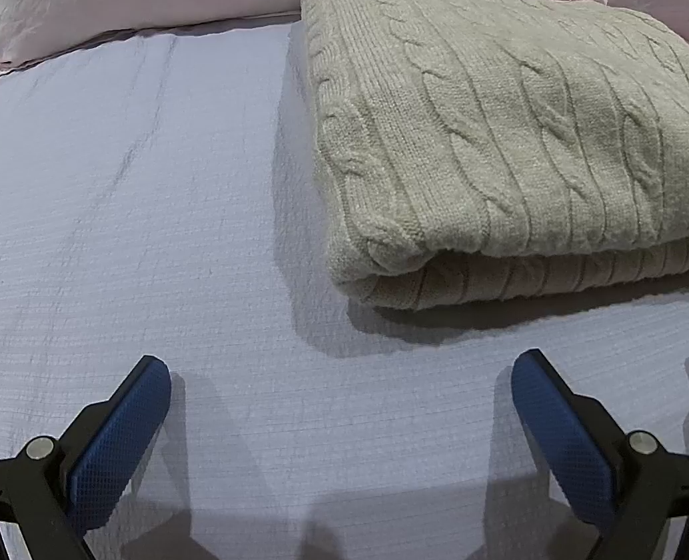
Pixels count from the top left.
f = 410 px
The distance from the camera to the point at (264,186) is 15.4 cm.
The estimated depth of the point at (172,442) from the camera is 10.3 cm.
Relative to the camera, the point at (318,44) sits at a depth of 12.6 cm.
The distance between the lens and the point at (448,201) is 9.1 cm.
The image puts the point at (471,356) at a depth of 11.7 cm.
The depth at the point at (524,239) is 9.4 cm.
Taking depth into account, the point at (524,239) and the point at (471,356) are 4.0 cm apart.
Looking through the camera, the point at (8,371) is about 10.6 cm away.
